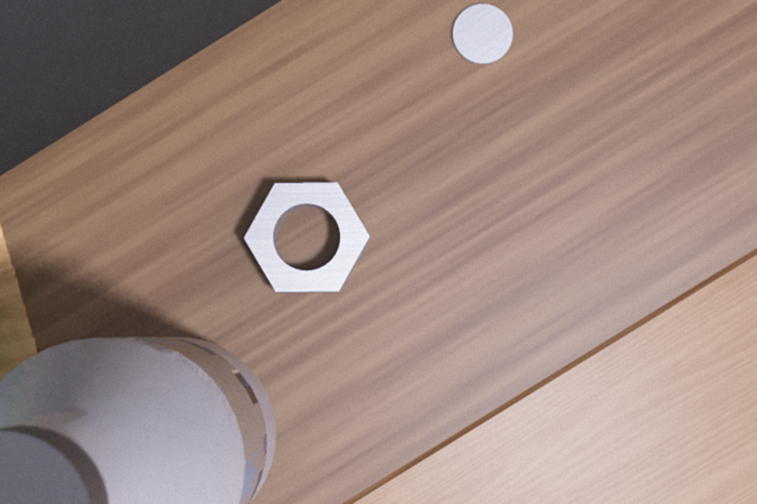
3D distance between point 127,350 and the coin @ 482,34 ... 7.5in
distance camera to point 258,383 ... 19.1in
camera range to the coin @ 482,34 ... 19.6in
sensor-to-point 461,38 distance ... 19.6in
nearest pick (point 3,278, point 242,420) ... point 242,420
